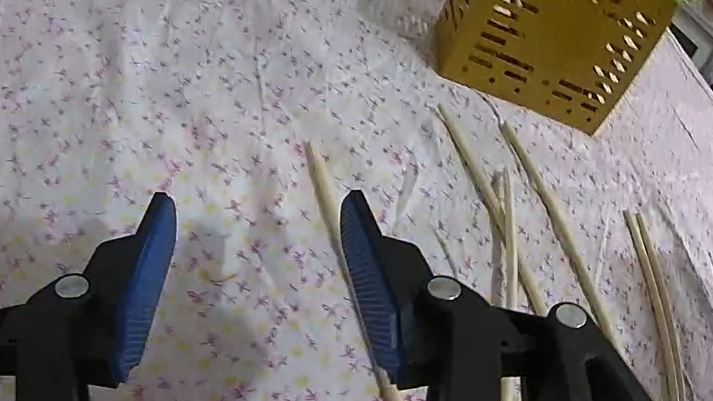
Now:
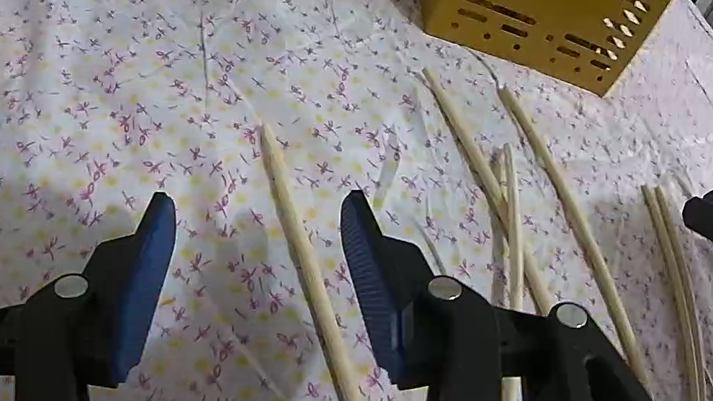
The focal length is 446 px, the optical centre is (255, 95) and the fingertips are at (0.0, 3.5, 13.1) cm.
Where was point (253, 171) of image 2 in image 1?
[301, 177]
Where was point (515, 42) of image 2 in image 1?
[515, 86]
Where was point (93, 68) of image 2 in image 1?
[164, 85]
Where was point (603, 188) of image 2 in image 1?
[588, 210]
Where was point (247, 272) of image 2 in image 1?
[298, 254]
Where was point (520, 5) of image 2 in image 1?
[521, 54]
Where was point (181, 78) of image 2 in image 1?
[241, 100]
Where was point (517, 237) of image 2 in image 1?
[513, 243]
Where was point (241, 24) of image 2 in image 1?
[289, 59]
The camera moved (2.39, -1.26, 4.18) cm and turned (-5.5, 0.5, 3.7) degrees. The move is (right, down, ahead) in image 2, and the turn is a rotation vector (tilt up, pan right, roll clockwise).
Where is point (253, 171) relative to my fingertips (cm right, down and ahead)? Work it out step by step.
Same point in image 1: (301, 177)
Lens distortion: small
Without the rotation = (301, 177) rotated by (5.5, -0.5, -3.7) degrees = (300, 130)
Parallax in x = 300 - 253 = 47 px
Pixels from centre = 300 - 255 = 45 px
Depth = (focal length * move right - pixels from centre * move ahead) / parallax = (446 * 2.39 - 45 * 4.18) / 47 = (1065.94 - 188.1) / 47 = 877.84 / 47 = 18.7 cm
Right of the camera = (x - centre x) * depth / focal length = (253 - 255) * 18.7 / 446 = -0.1 cm
Down from the camera = (y - centre y) * depth / focal length = (171 - 95) * 18.7 / 446 = 3.2 cm
Offset = (right, down, depth) - fingertips = (-0.1, 3.2, 18.7) - (0.0, 3.5, 13.1) = (-0.1, -0.3, 5.6) cm
Would closing now pinch that exact spot? no
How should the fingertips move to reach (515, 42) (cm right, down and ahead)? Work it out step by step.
Same point in image 1: (515, 86)
Lens distortion: too large to triangulate
Depth by eye ≈ 24.2 cm
Right of the camera ≈ 16.1 cm
Down from the camera ≈ -3.3 cm
Offset = (right, down, depth) - fingertips = (16.1, -3.3, 24.2) - (0.0, 3.5, 13.1) = (16.1, -6.8, 11.1) cm
Would closing now pinch that exact spot? no
